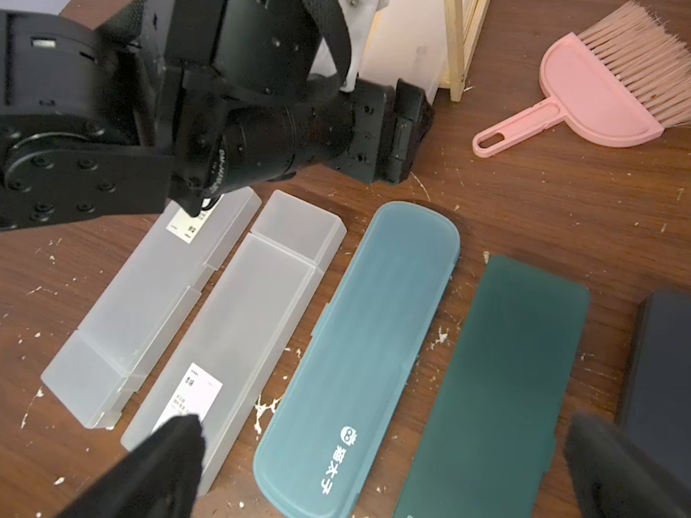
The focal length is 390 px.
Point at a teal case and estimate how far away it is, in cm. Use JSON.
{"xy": [325, 431], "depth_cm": 27.0}
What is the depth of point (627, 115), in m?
0.33
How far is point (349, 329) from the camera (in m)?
0.30
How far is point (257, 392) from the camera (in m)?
0.31
